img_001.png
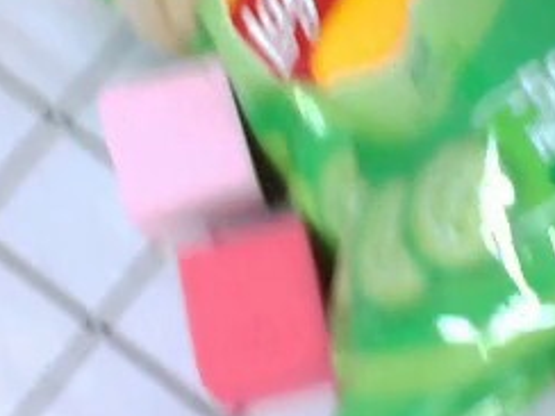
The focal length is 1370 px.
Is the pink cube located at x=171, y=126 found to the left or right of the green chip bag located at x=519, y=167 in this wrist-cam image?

left

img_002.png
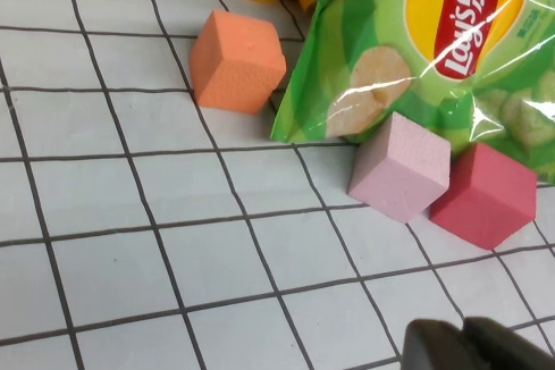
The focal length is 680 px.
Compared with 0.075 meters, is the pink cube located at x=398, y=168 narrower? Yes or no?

yes

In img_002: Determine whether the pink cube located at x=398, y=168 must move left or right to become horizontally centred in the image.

left

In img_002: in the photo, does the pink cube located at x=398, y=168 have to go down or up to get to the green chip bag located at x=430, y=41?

up

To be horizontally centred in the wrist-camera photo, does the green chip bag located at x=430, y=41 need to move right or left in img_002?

left

